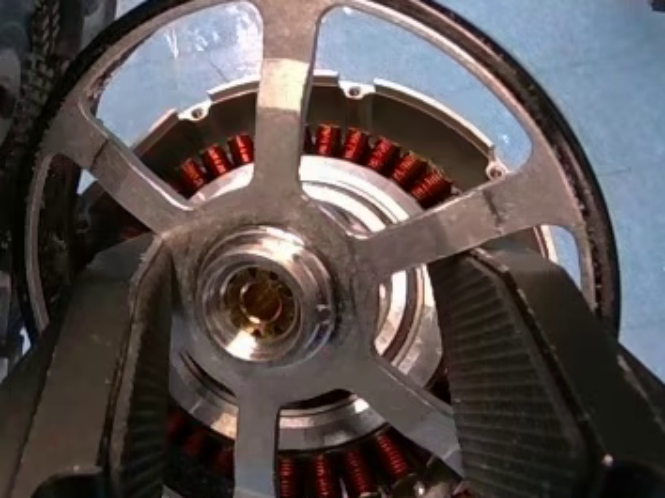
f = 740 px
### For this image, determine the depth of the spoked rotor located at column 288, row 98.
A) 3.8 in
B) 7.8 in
A

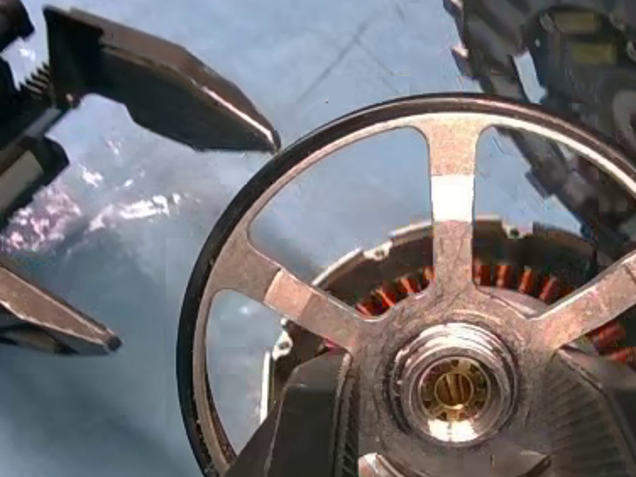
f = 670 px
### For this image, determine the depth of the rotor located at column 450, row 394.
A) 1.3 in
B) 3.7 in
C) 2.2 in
B

